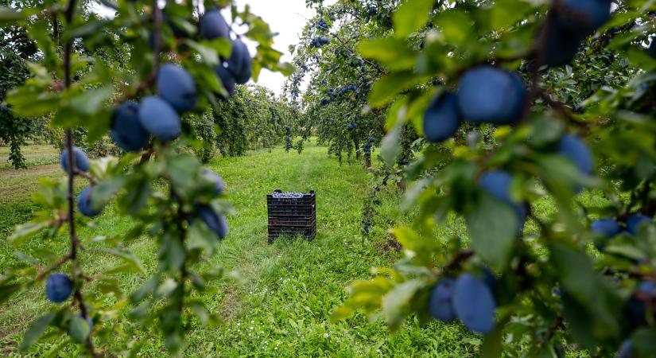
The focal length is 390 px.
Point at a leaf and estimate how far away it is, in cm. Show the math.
Location: (493, 231)
Edges: (487, 193), (498, 270)
Size in pixels = √((498 - 487)² + (270 - 193)²) = 78 px
Real size ≈ 5.4 cm
Depth = focal length · real size / size in pixels = 390 · 5.4 / 78 = 27.0 cm
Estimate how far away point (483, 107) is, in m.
0.31
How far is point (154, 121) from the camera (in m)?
0.34
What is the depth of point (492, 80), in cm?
31.6
